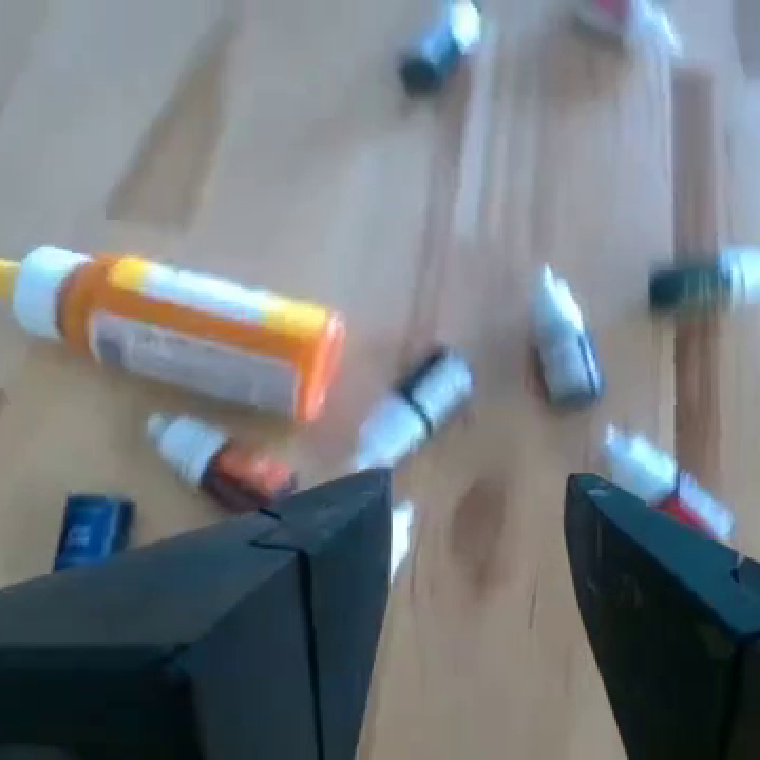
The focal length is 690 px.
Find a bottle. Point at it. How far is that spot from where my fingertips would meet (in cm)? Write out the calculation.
Where the fingertips would meet: pixel (487, 500), depth ≈ 10.9 cm
Bottle: pixel (243, 345), depth ≈ 19.8 cm
Forward = object depth - fingertip depth = 19.8 - 10.9 = 8.9 cm
Right of the fingertips ≈ -6.2 cm
Down from the fingertips ≈ -3.0 cm
Distance = √(forward² + right² + down²) = √(8.9² + (-6.2)² + (-3.0)²) = 11.3 cm
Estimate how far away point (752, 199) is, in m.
0.283
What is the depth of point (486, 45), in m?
0.300
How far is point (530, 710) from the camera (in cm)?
20.1
